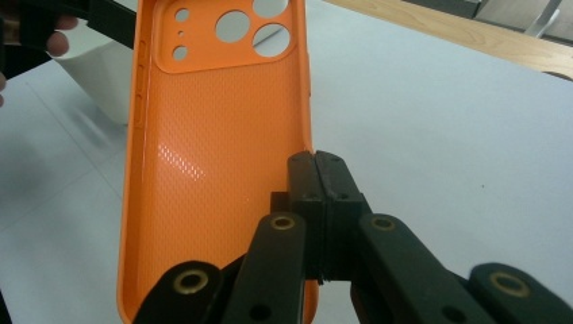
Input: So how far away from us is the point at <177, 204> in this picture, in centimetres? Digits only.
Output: 10.7
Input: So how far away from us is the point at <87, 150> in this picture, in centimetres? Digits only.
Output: 31.5
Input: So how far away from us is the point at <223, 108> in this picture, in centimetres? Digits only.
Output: 11.6
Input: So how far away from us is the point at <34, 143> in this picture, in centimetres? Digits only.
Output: 32.9
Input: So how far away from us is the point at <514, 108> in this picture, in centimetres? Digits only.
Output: 28.9
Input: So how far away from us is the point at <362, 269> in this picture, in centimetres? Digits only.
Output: 7.0
